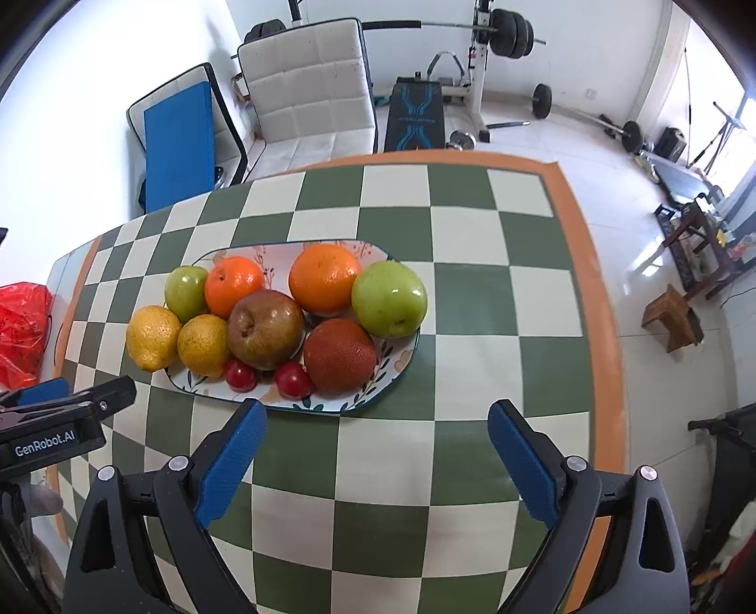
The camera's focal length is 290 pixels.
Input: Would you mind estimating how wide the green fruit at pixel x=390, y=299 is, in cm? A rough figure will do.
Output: 5
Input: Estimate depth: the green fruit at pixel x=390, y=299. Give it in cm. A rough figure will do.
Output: 20
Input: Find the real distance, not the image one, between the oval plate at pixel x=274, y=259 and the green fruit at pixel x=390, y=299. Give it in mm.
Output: 148
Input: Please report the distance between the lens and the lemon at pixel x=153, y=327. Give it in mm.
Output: 205
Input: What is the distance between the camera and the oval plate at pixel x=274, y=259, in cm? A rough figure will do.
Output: 28
